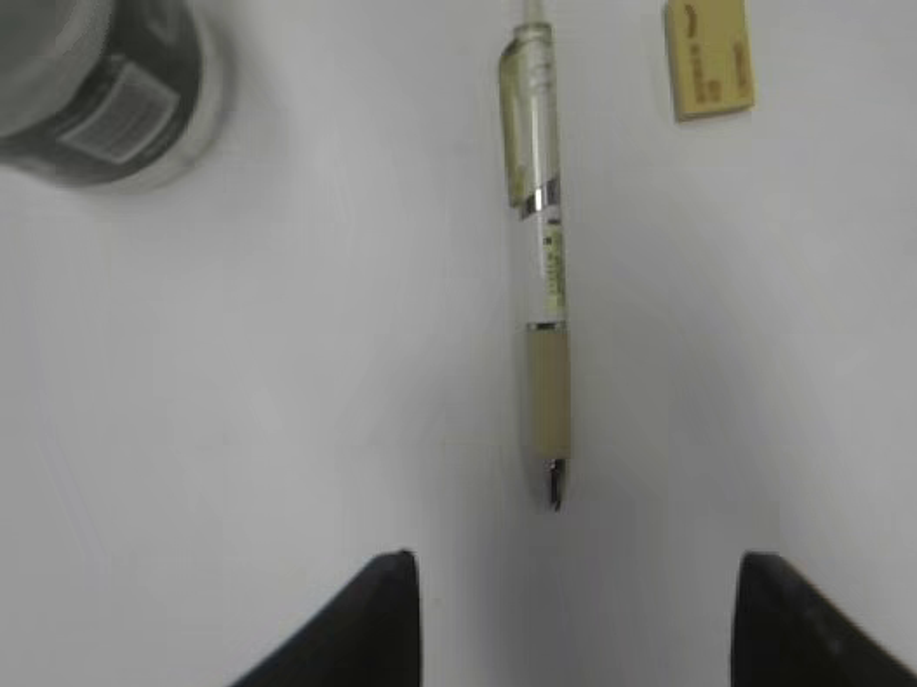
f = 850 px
Question: In the camera image, which way should you not move to go from the pen at 528,79 toward the bottle at 113,86, right or left?
A) left B) right
Answer: B

Question: If a tool sits on the left side of the bottle at 113,86 in the camera's view and pushes it sideways, will the bottle at 113,86 move away from the gripper?
A) no B) yes
Answer: A

